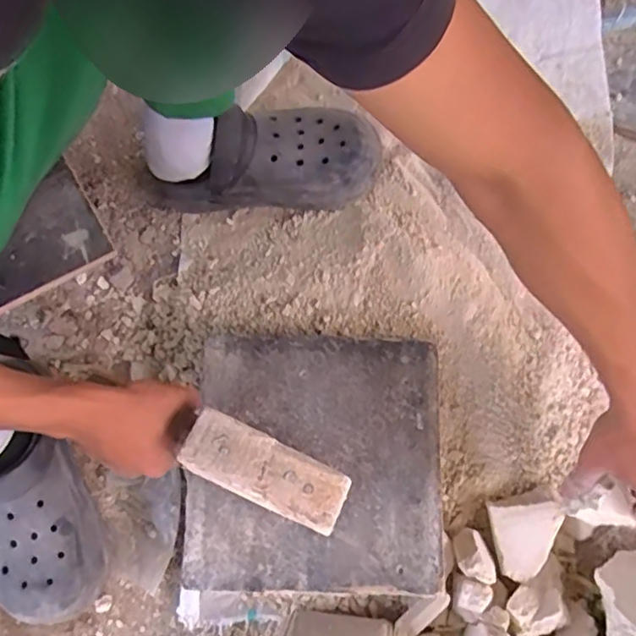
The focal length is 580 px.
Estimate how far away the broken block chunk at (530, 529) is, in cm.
57.4
